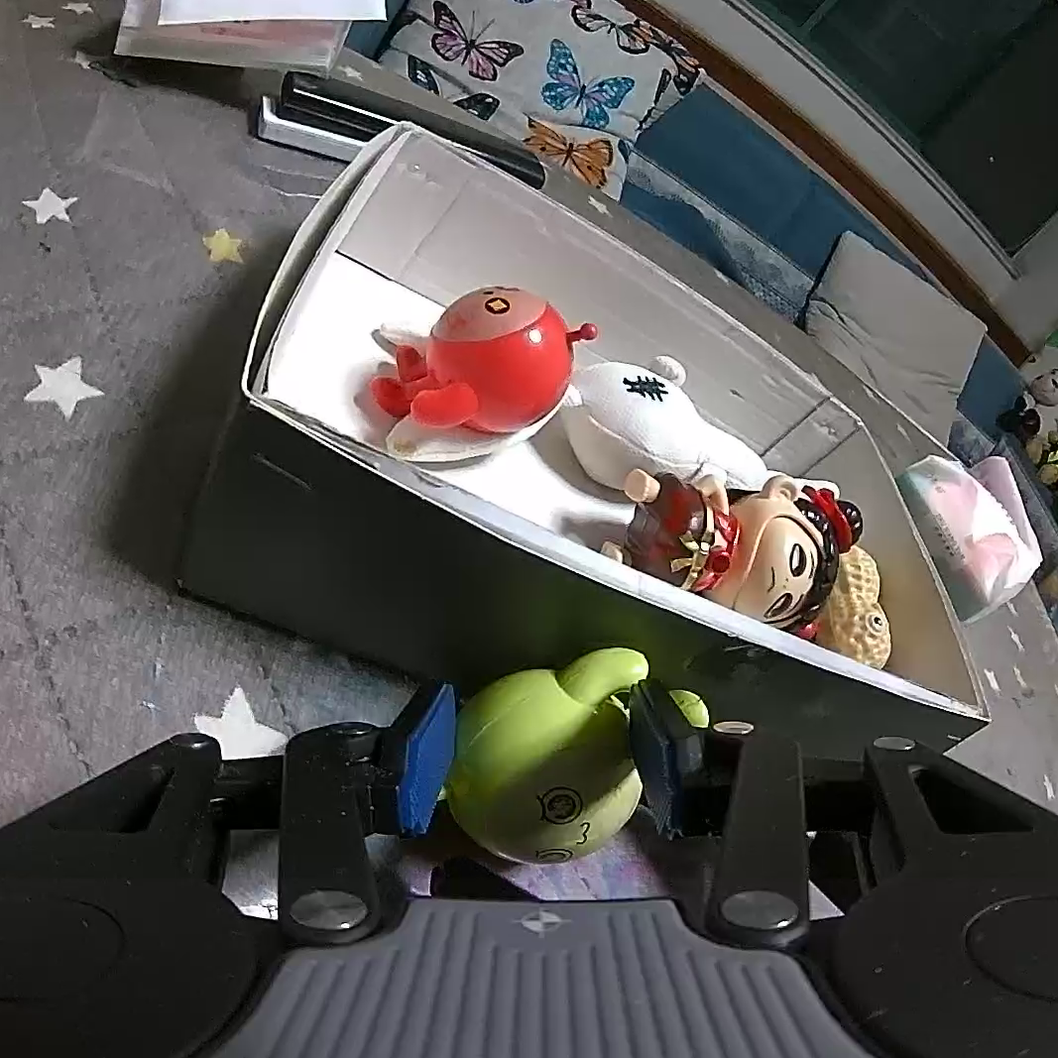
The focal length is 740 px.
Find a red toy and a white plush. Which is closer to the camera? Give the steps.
Red toy: at (498, 367), depth ≈ 22.5 cm
White plush: at (625, 416), depth ≈ 27.1 cm
Depths: 22.5 < 27.1
Answer: red toy
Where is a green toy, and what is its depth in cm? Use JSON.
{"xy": [541, 783], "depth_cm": 15.0}
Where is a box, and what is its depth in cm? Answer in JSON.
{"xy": [470, 573], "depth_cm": 16.1}
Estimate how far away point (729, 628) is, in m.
0.177
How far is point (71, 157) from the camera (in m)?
0.239
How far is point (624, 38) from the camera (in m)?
1.389
